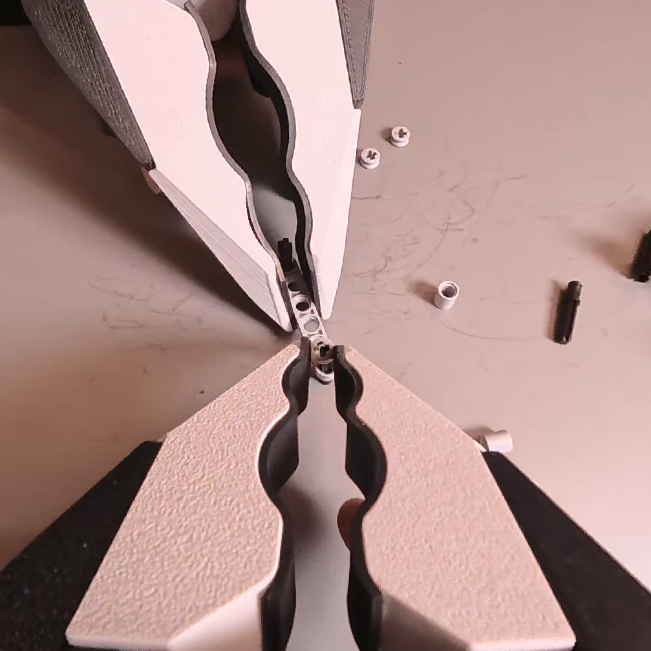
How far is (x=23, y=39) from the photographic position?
0.811 ft

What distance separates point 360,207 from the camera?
211 millimetres

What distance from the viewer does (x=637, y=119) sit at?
23.4cm

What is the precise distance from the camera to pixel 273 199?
0.694 feet

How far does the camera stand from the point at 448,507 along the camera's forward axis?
3.11 inches

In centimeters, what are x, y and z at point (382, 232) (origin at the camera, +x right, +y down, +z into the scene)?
(2.2, -3.3, 20.6)

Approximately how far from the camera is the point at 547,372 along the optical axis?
18.1 centimetres

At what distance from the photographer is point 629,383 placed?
18.0 cm

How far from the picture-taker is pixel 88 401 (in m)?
0.17

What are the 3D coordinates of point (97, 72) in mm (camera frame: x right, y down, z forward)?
(-58, -63, 145)

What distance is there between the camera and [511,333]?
18.7cm
